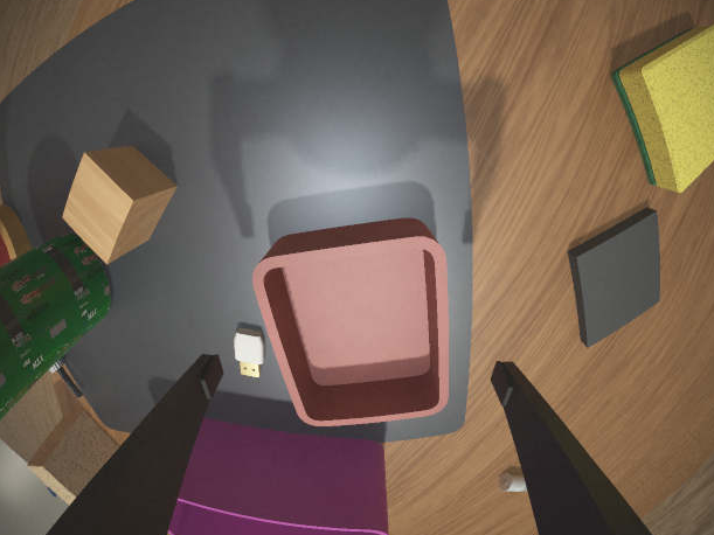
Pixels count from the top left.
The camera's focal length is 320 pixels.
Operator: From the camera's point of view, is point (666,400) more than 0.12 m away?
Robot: Yes
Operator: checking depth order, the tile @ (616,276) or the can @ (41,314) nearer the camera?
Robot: The can
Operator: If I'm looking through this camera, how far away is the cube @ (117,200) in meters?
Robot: 0.112 m
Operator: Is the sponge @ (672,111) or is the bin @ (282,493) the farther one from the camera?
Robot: The bin
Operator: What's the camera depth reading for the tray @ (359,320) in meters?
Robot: 0.171 m
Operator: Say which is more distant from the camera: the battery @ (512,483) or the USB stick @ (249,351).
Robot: The battery
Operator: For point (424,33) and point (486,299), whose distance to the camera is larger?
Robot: Point (486,299)
